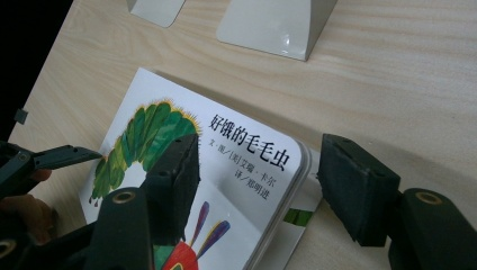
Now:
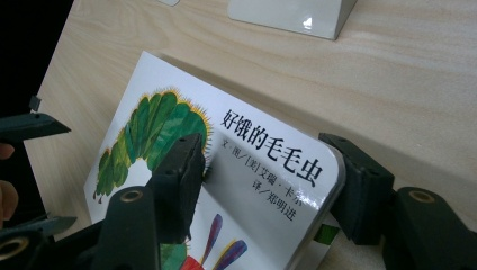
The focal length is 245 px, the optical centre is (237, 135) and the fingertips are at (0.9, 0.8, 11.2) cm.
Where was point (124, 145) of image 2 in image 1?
[121, 151]
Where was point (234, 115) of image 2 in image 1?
[220, 119]
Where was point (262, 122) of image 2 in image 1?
[243, 123]
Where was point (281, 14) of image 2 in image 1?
[263, 38]
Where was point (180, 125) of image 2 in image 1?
[173, 130]
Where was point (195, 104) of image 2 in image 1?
[186, 111]
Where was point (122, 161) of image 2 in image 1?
[118, 166]
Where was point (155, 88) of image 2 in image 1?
[151, 99]
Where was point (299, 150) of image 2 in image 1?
[272, 143]
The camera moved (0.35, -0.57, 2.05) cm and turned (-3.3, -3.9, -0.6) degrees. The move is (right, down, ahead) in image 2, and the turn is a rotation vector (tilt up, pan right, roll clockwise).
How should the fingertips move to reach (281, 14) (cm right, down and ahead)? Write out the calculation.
Match in image 1: (263, 38)
Lens distortion: small
Without the rotation = (263, 38) rotated by (3.3, 3.9, 0.6) degrees = (282, 21)
Parallax in y = 21 - 14 = 7 px, too small to triangulate
Depth by eye ~ 14.0 cm
Right of the camera = (x - centre x) * depth / focal length = (281 - 237) * 14.0 / 245 = 2.5 cm
Down from the camera = (y - centre y) * depth / focal length = (14 - 135) * 14.0 / 245 = -6.9 cm
Offset = (right, down, depth) - fingertips = (2.5, -6.9, 14.0) - (0.9, 0.8, 11.2) = (1.6, -7.7, 2.8) cm
Between the fingers? no
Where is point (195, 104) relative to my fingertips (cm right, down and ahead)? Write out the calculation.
Match in image 1: (186, 111)
Lens distortion: small
Without the rotation = (186, 111) rotated by (3.3, 3.9, 0.6) degrees = (203, 97)
Parallax in x = 203 - 195 = 8 px, too small to triangulate
Depth by eye ~ 12.4 cm
Right of the camera = (x - centre x) * depth / focal length = (195 - 237) * 12.4 / 245 = -2.1 cm
Down from the camera = (y - centre y) * depth / focal length = (104 - 135) * 12.4 / 245 = -1.6 cm
Offset = (right, down, depth) - fingertips = (-2.1, -1.6, 12.4) - (0.9, 0.8, 11.2) = (-3.0, -2.4, 1.2) cm
Between the fingers? no
